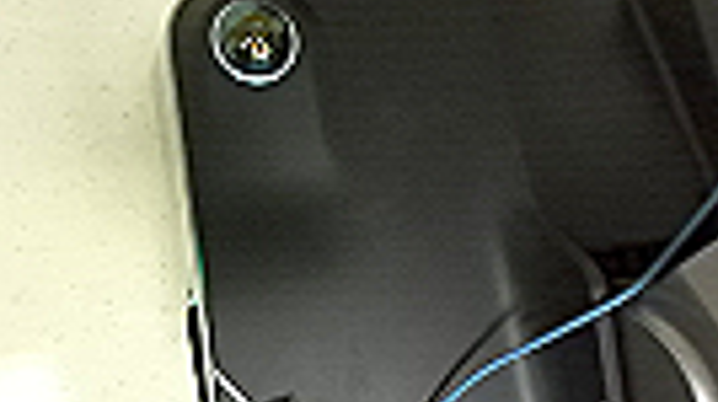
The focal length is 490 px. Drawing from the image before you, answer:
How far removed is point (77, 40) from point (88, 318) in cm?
31.7

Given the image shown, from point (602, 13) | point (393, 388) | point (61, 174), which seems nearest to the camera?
point (393, 388)

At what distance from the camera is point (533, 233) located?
0.323m

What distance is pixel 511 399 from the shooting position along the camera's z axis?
12.06 inches

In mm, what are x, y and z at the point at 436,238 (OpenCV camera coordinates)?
(51, 25, 315)

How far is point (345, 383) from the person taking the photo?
294mm

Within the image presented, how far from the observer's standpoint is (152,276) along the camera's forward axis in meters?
0.553

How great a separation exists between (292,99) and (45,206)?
385mm

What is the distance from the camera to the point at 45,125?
1.795 ft

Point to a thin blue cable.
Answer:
[618, 302]

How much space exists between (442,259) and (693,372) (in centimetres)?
14.6

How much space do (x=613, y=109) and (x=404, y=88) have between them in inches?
7.71

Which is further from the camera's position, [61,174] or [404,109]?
[61,174]

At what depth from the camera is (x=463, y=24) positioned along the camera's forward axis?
0.342 metres

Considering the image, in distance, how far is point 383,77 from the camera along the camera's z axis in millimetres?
330

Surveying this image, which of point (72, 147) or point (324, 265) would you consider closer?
point (324, 265)

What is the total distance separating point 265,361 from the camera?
29.0 cm

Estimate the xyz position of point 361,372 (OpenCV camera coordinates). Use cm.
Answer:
(0.2, 10.5, 29.6)
